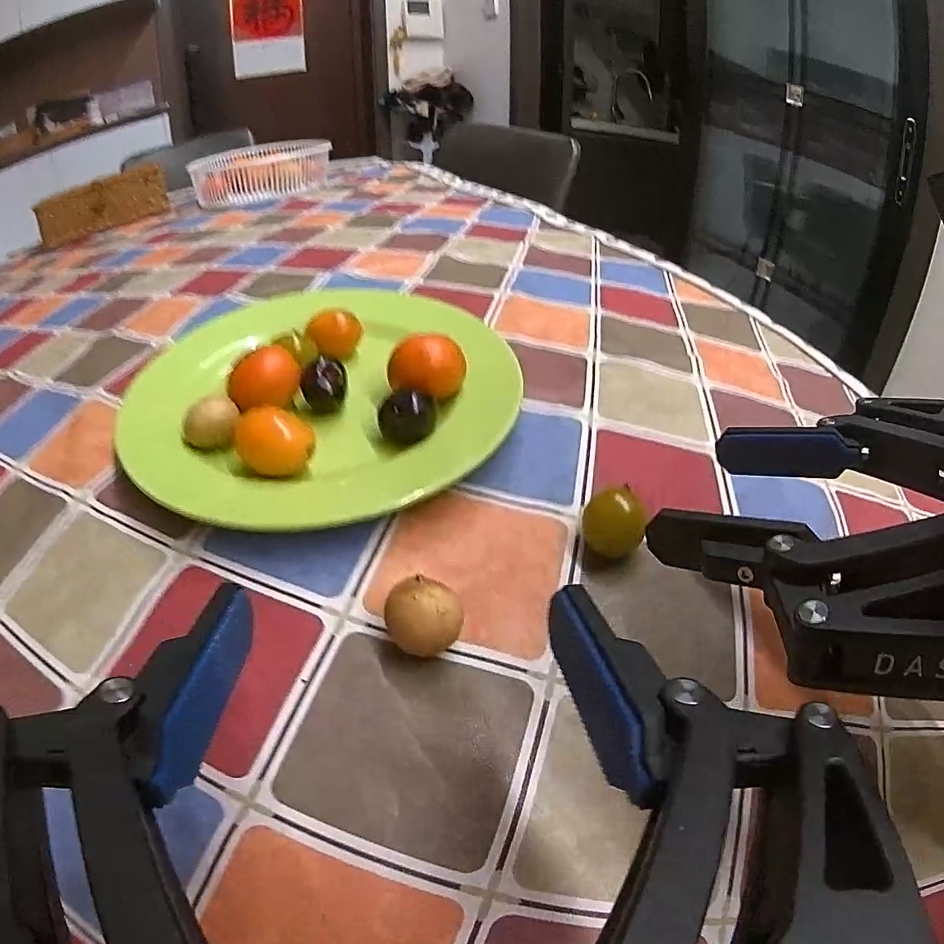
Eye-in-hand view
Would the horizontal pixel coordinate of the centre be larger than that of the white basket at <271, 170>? Yes
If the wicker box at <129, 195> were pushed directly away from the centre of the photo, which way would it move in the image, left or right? Left
